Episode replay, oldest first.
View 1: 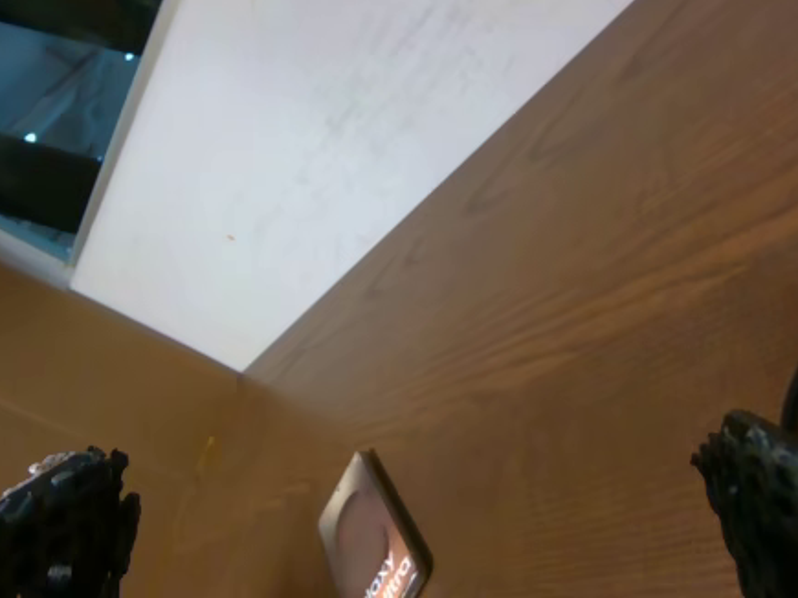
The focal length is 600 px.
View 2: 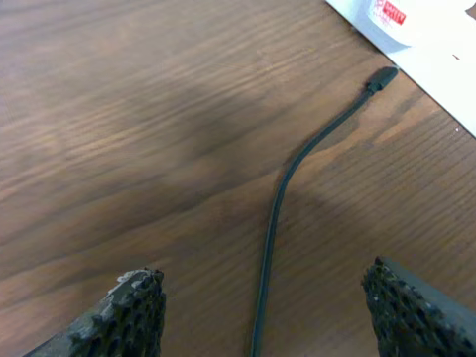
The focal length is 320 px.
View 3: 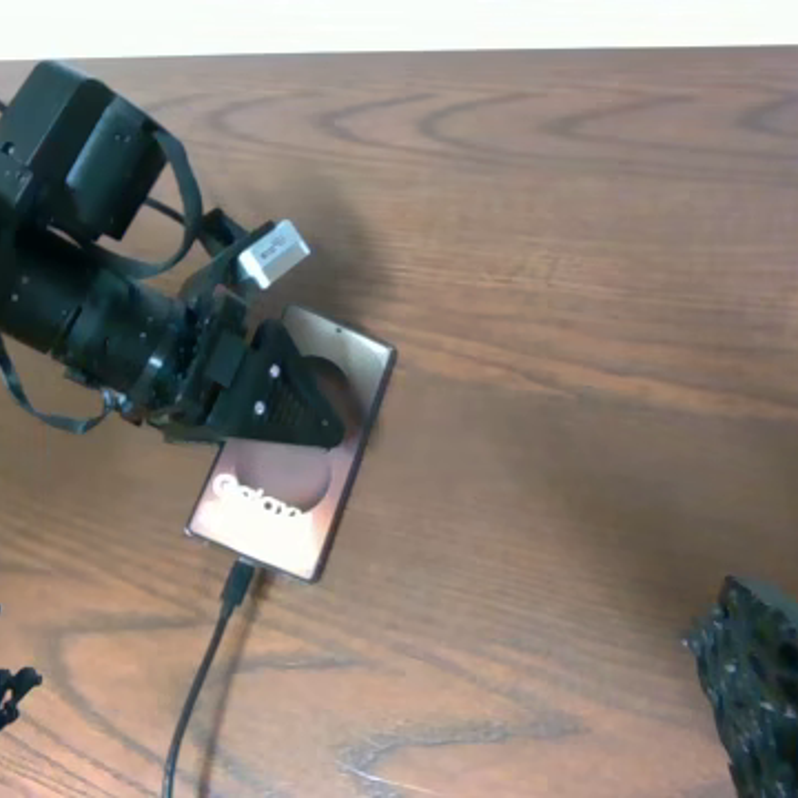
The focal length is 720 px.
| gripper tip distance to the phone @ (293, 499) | 32.4 centimeters |
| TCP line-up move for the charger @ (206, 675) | 6.7 centimeters to the left and 22.7 centimeters down |
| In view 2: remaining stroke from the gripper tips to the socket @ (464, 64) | 15.8 centimeters |
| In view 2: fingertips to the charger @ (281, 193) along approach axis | 9.6 centimeters |
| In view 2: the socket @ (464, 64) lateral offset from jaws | 14.2 centimeters to the right |
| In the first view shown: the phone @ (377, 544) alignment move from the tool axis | 1.2 centimeters to the left and 28.1 centimeters down |
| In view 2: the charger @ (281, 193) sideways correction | 1.5 centimeters to the right |
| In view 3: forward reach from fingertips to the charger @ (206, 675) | 21.8 centimeters |
